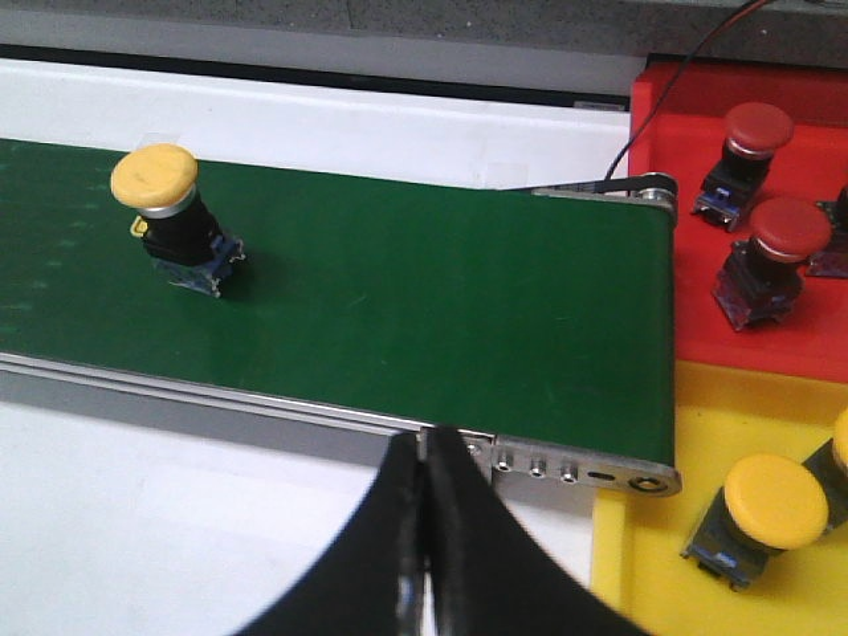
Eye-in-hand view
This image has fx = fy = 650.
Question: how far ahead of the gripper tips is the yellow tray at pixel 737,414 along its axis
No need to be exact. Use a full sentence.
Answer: The remaining forward travel before the fingers are even with the yellow tray at pixel 737,414 is 22 cm.

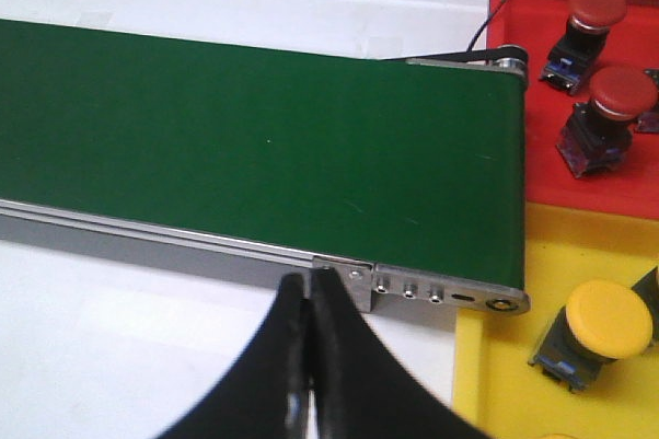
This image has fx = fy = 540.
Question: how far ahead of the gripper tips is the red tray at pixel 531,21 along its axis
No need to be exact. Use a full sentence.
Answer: The remaining forward travel before the fingers are even with the red tray at pixel 531,21 is 40 cm.

